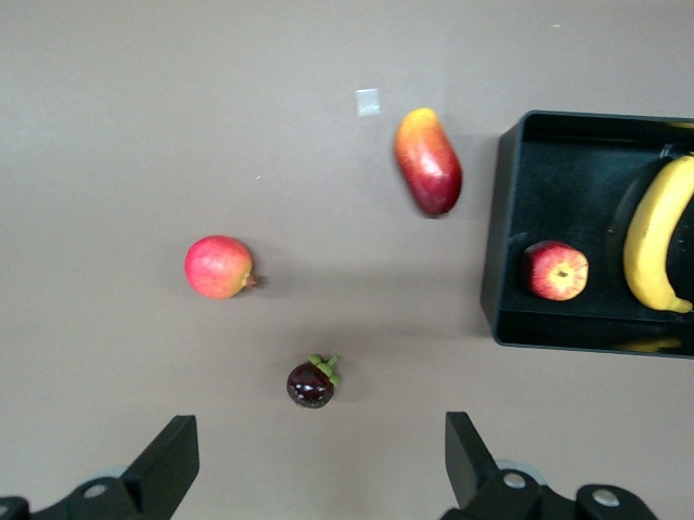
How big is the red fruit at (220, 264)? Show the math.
Actual size ≈ 7.7 cm
Edge pixels: (189, 281), (248, 251)
Apparent size = √((248 − 189)² + (281 − 251)²) = 66 px
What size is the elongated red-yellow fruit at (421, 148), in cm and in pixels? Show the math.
Actual size ≈ 11.7 cm
Edge pixels: (406, 115), (450, 209)
Apparent size = √((450 − 406)² + (209 − 115)²) = 104 px
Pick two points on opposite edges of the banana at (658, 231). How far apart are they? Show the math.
Actual size ≈ 16.5 cm
Edge pixels: (657, 309), (659, 172)
Apparent size = √((659 − 657)² + (309 − 172)²) = 137 px
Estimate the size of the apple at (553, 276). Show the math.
Actual size ≈ 6.5 cm
Edge pixels: (551, 299), (557, 242)
Apparent size = √((557 − 551)² + (299 − 242)²) = 57 px
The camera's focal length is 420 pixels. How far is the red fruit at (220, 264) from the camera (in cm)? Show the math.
Distance = focal length × actual size ÷ apparent size = 420 × 7.7 ÷ 66 = 49.0 cm
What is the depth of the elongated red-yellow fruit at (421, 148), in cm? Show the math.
Distance = focal length × actual size ÷ apparent size = 420 × 11.7 ÷ 104 = 47.2 cm
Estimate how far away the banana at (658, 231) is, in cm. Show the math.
Distance = focal length × actual size ÷ apparent size = 420 × 16.5 ÷ 137 = 50.6 cm
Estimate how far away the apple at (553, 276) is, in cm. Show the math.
Distance = focal length × actual size ÷ apparent size = 420 × 6.5 ÷ 57 = 47.9 cm
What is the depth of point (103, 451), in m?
0.62
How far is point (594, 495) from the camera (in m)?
0.10
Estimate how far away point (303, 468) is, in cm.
60.6
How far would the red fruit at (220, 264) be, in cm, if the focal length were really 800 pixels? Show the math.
Distance = focal length × actual size ÷ apparent size = 800 × 7.7 ÷ 66 = 93.3 cm
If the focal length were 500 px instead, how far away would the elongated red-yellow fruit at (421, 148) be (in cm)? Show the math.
Distance = focal length × actual size ÷ apparent size = 500 × 11.7 ÷ 104 = 56.2 cm
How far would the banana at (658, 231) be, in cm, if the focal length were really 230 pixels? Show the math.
Distance = focal length × actual size ÷ apparent size = 230 × 16.5 ÷ 137 = 27.7 cm
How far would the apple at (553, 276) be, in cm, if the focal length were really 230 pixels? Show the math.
Distance = focal length × actual size ÷ apparent size = 230 × 6.5 ÷ 57 = 26.2 cm
